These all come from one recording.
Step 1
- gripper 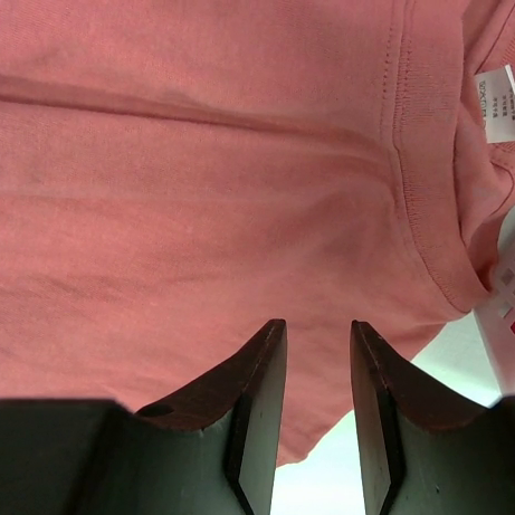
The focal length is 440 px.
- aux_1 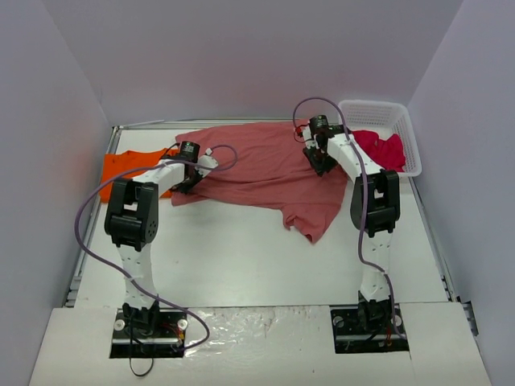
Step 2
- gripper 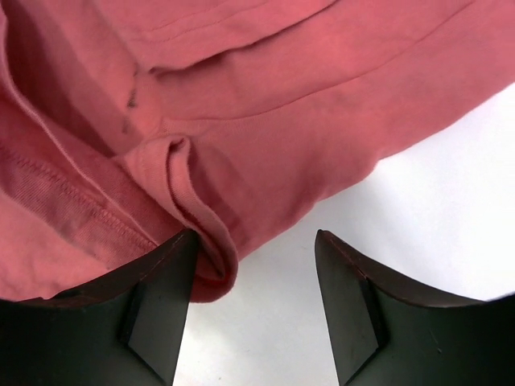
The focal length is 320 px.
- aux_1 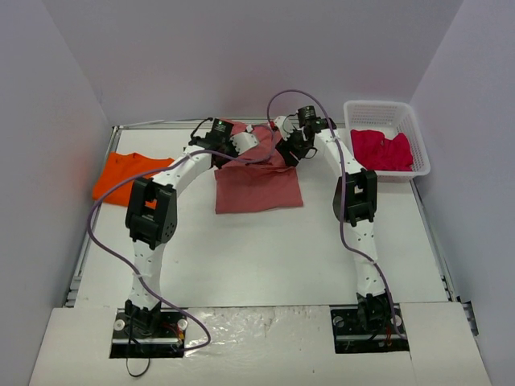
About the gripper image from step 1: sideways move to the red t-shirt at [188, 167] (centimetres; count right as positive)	-4.7
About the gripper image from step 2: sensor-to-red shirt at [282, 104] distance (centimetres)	16.3
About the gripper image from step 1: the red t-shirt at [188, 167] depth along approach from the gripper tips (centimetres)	5.0
